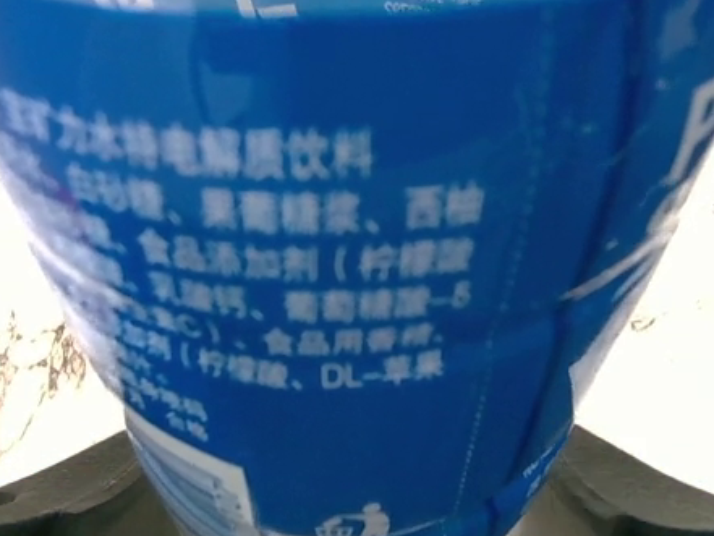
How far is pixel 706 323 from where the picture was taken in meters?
0.28

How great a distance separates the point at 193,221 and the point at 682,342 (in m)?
0.28

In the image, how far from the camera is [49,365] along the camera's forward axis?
0.32m

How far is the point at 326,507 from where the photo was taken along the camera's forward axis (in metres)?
0.06

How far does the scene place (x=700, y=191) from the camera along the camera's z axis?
302 millimetres

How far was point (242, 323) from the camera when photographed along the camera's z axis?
5.2 centimetres

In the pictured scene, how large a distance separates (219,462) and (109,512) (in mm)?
22

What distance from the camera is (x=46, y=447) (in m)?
0.30

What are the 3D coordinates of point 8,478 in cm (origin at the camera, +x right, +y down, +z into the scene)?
(-16.5, 10.0, 30.3)

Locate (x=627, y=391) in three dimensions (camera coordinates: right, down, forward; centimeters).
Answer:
(12.0, 5.5, 27.3)

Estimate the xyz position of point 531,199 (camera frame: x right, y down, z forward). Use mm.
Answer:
(14, -5, 49)

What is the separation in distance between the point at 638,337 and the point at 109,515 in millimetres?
260

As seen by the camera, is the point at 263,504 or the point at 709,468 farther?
the point at 709,468

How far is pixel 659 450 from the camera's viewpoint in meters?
0.26

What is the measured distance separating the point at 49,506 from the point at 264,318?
41 millimetres

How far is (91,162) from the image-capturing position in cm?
4.8

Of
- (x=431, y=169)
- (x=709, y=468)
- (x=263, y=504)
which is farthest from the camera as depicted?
(x=709, y=468)

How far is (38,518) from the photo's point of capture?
0.200 feet

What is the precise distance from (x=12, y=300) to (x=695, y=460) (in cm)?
34.1

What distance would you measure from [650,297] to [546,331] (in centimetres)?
25.8

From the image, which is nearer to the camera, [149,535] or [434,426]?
[434,426]

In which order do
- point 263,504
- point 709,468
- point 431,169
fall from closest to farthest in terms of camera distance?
point 431,169, point 263,504, point 709,468

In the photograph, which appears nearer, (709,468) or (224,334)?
(224,334)
